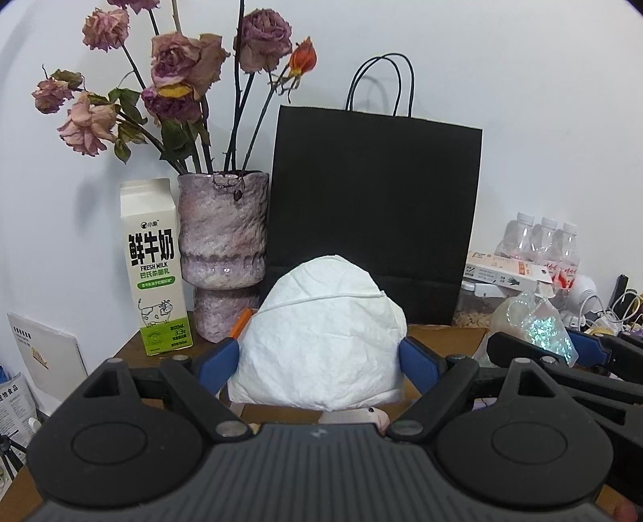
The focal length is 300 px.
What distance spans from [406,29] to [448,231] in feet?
1.115

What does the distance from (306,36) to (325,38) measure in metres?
0.031

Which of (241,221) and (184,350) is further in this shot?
(184,350)

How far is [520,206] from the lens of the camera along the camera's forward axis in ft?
1.430

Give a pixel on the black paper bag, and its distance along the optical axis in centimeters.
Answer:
(374, 209), 34.5 centimeters

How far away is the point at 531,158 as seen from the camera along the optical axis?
1.329 feet

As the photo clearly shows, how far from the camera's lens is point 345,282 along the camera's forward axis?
0.146 meters

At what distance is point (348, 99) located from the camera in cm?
37.7

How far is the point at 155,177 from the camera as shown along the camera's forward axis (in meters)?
0.449

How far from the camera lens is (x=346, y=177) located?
337 mm

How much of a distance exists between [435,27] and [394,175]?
0.996 feet

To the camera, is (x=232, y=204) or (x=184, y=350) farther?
(x=184, y=350)

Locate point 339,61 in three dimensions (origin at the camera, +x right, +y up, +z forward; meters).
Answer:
(0.030, 0.316, 0.381)

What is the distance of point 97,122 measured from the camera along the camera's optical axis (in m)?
0.218

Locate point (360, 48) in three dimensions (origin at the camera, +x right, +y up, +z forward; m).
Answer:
(0.063, 0.340, 0.372)

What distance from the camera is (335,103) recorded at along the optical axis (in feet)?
1.325

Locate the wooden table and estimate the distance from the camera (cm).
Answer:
(133,349), 36.2 cm

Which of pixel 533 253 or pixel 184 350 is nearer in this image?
pixel 184 350

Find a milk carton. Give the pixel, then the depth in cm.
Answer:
[155, 269], 33.4 cm

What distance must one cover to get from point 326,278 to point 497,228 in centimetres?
43.7

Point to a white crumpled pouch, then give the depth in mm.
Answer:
(322, 337), 131 mm
